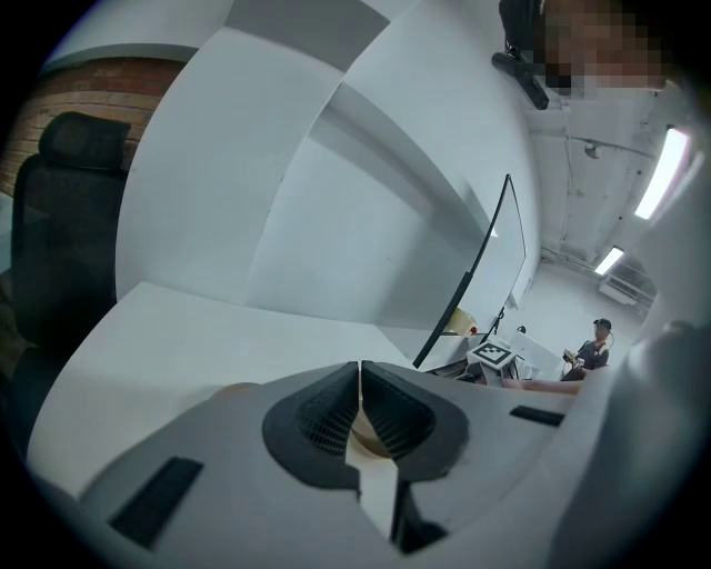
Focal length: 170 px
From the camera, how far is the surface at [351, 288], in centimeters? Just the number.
78.5
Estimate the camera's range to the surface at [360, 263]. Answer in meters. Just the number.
0.756
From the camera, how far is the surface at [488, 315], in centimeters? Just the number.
108.5
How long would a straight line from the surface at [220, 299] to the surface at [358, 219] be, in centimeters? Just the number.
56.1
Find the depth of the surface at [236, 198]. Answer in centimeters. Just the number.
31.5
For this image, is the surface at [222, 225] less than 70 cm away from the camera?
Yes
